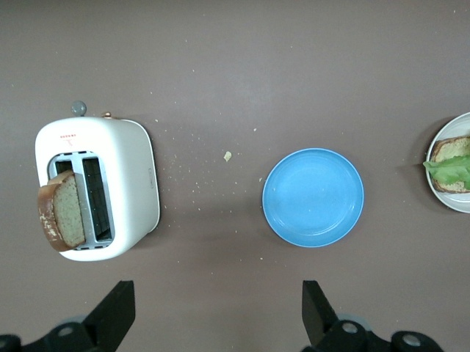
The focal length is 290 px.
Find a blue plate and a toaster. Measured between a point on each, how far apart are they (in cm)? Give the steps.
Blue plate: at (313, 188), depth ≈ 57.0 cm
Toaster: at (108, 152), depth ≈ 41.4 cm
Difference across the image ≈ 34.7 cm
Depth difference = 57.0 - 41.4 = 15.6 cm
Distance = sqrt(difference across the image^2 + depth difference^2) = sqrt(34.7^2 + 15.6^2) = 38.0 cm
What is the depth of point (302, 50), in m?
0.541
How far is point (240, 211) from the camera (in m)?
0.586
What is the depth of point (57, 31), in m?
0.545
